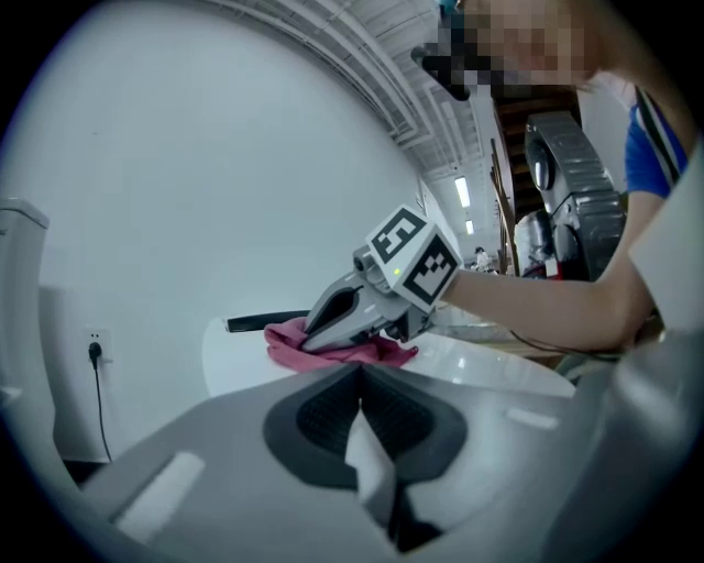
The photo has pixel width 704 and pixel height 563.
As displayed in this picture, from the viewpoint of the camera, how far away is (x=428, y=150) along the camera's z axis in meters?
2.19

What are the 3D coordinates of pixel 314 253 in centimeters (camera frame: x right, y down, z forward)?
(-19.2, -13.1, 75.3)

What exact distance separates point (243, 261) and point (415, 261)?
57.8 cm

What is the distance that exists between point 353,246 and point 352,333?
2.823 feet

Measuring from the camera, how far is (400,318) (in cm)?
16.1

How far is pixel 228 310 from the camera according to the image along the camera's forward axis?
451 millimetres

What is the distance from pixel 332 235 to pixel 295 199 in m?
0.26

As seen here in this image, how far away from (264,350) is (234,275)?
15.82 inches

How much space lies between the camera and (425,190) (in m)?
2.61

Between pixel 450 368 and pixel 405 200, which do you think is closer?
pixel 450 368

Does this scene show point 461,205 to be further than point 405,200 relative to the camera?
Yes

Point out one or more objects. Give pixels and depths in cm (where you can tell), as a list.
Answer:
- lid (485,368)
- cloth (331,356): 17.0 cm

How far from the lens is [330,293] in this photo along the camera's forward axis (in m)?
0.20

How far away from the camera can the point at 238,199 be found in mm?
493

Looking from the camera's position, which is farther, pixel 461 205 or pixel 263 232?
pixel 461 205

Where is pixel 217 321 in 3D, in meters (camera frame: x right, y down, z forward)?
(-0.291, 0.085, 0.286)

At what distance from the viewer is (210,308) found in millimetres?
407

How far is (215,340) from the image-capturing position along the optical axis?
204 mm
